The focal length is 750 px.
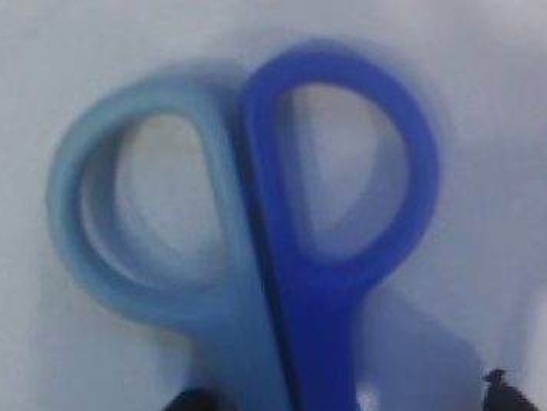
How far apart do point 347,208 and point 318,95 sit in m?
0.02

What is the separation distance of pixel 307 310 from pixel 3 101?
0.05 m

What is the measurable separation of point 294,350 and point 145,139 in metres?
0.04

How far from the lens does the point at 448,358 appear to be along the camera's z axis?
118 mm

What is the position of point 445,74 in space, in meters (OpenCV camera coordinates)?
(0.024, -0.018, 0.105)

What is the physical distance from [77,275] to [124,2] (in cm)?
3.7

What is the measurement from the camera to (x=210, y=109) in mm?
101

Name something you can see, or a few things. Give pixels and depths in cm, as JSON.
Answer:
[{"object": "blue scissors", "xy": [288, 317], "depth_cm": 10.8}]

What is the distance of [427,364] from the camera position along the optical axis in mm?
118

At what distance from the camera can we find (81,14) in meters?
0.10

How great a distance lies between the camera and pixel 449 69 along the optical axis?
0.10 m

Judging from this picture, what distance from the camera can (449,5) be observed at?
0.10 metres

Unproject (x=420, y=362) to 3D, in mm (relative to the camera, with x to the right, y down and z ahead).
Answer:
(24, 25, 118)

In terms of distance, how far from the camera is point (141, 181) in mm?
108

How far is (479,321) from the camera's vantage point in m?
0.12
